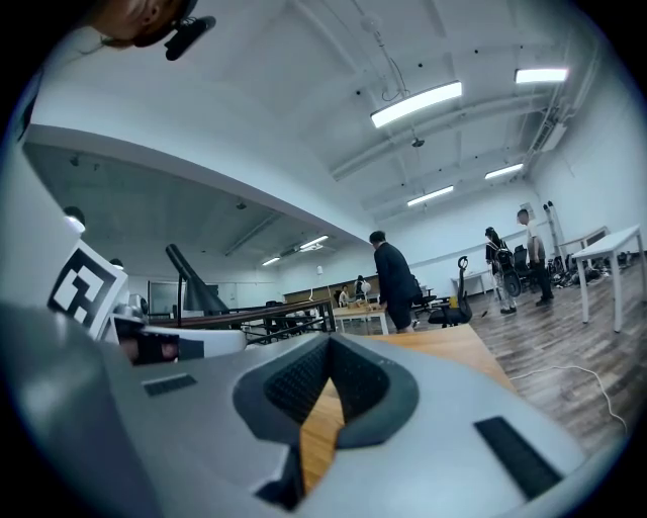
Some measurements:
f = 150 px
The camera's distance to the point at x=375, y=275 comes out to 5.3 m.
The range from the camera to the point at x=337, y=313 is 2.3 m.
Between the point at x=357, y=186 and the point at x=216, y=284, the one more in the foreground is the point at x=357, y=186.
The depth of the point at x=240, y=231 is 4.7 m.
